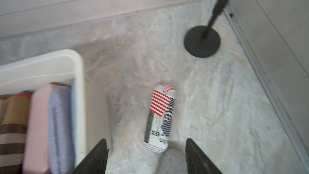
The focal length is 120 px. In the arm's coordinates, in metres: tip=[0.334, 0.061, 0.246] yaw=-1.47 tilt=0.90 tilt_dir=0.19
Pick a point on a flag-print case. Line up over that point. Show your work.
Flag-print case: at (161, 114)
Spot straight below the gripper: (155, 138)
Error right in the image ≈ 0.017 m
Error up in the image ≈ 0.051 m
Image right, in the arm's axes = (cos(yaw), sin(yaw)) = (cos(-1.47), sin(-1.47)) = (0.101, -0.995)
Image up, in the arm's axes = (-sin(yaw), cos(yaw)) = (0.995, 0.101)
Move = error right · image right + error up · image up = 0.017 · (0.101, -0.995) + 0.051 · (0.995, 0.101) = (0.052, -0.012) m
Goal = tip + move = (0.334, 0.061) + (0.052, -0.012) = (0.386, 0.049) m
Distance to move = √(0.052² + (-0.012)²) = 0.053 m
Already lined up (within 0.02 m)? 0.053 ≥ 0.02, so no
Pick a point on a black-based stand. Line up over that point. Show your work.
Black-based stand: at (201, 41)
Spot straight below the gripper: (155, 138)
Error right in the image ≈ 0.159 m
Error up in the image ≈ 0.262 m
Image right, in the arm's axes = (cos(yaw), sin(yaw)) = (cos(-1.47), sin(-1.47)) = (0.101, -0.995)
Image up, in the arm's axes = (-sin(yaw), cos(yaw)) = (0.995, 0.101)
Move = error right · image right + error up · image up = 0.159 · (0.101, -0.995) + 0.262 · (0.995, 0.101) = (0.277, -0.132) m
Goal = tip + move = (0.334, 0.061) + (0.277, -0.132) = (0.611, -0.071) m
Distance to move = √(0.277² + (-0.132)²) = 0.307 m
Already lined up (within 0.02 m)? 0.307 ≥ 0.02, so no
